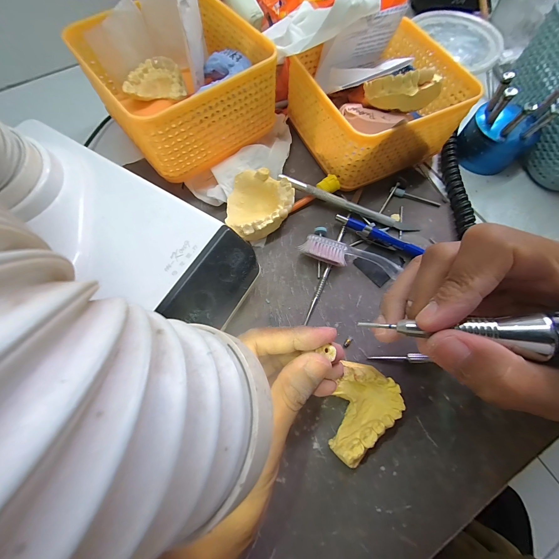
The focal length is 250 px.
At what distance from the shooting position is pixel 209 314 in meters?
0.157

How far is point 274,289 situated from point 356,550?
18.1 centimetres

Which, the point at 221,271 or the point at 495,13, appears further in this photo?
the point at 495,13

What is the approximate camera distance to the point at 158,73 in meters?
0.241

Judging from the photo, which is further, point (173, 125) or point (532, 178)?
point (532, 178)

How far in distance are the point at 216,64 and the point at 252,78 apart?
0.067 metres

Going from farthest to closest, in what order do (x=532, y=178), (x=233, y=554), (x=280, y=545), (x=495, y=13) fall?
1. (x=495, y=13)
2. (x=532, y=178)
3. (x=280, y=545)
4. (x=233, y=554)

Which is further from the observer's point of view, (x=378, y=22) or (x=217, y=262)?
(x=378, y=22)

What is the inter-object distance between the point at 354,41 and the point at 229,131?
0.485ft

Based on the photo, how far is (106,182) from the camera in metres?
0.170

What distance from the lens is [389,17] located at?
227 mm

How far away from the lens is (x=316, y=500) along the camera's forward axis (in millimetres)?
167

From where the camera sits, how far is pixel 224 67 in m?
0.232

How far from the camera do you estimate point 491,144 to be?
0.234 m

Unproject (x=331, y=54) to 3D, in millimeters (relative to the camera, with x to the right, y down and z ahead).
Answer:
(50, -212, 237)

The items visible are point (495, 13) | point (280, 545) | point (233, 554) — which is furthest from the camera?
point (495, 13)

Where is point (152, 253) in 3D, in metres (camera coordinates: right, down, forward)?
(-0.077, -0.015, 0.152)

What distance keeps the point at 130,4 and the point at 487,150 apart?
0.342 metres

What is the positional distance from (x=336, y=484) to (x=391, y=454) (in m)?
0.044

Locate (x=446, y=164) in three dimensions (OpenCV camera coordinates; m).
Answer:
(0.171, -0.118, 0.256)

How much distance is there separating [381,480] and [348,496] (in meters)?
0.025

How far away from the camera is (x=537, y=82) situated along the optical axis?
241mm

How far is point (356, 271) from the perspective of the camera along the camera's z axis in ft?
0.726
